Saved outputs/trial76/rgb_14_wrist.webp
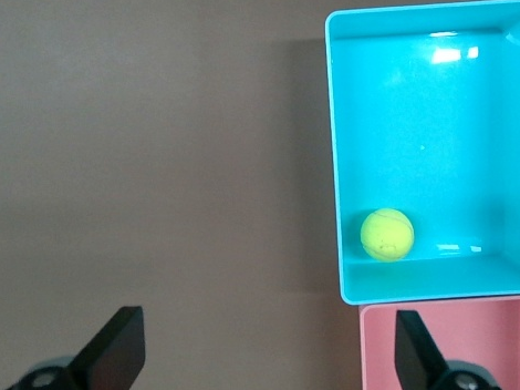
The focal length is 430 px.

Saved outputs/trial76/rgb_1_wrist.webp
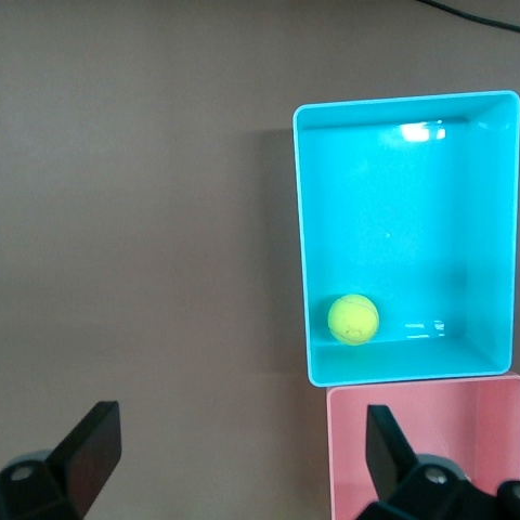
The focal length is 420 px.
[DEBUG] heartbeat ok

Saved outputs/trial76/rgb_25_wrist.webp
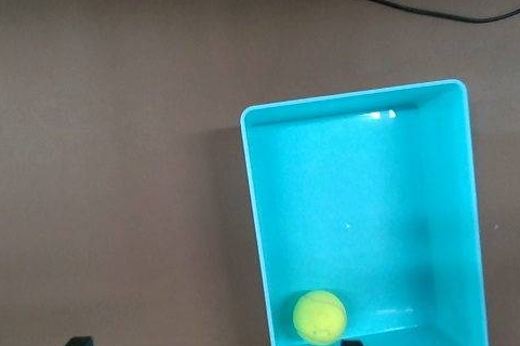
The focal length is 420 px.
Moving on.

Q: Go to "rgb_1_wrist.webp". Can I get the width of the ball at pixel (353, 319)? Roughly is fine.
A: That'd be about 0.06 m.
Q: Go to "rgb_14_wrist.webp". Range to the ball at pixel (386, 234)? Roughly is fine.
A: Approximately 0.51 m.
